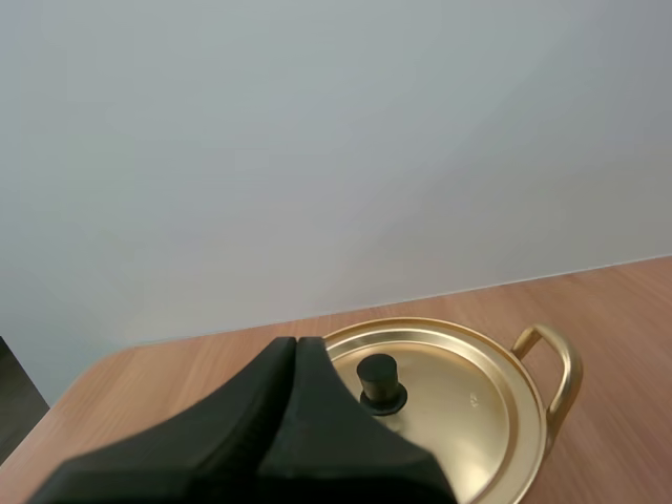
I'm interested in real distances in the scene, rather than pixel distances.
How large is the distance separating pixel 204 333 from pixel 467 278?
12.18 inches

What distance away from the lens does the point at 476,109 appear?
1.195 ft

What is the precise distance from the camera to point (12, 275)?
44.4cm

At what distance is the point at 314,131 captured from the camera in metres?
0.37

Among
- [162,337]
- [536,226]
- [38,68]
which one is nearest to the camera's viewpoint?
[38,68]

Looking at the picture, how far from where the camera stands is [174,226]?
41.6 centimetres

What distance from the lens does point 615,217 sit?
0.41 m

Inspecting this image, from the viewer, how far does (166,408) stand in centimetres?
37.5

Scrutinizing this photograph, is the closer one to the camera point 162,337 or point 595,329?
point 595,329

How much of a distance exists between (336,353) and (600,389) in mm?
194

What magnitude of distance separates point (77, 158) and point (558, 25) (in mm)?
443

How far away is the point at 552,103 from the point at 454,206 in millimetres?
125

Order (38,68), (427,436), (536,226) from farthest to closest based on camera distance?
(536,226)
(38,68)
(427,436)

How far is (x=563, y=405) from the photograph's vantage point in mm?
206

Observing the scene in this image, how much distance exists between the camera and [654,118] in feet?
1.21

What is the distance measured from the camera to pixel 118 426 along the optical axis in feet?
1.20

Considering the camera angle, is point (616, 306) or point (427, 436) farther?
point (616, 306)

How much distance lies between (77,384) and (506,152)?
19.91 inches

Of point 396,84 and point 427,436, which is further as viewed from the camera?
point 396,84

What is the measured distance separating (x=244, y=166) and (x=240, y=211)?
0.155 ft

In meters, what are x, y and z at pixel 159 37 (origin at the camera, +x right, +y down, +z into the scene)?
(-0.153, -0.178, 0.336)

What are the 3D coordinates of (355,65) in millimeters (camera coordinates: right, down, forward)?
(10, -158, 347)

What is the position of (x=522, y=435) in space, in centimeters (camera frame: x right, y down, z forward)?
(8.8, 9.1, 20.0)
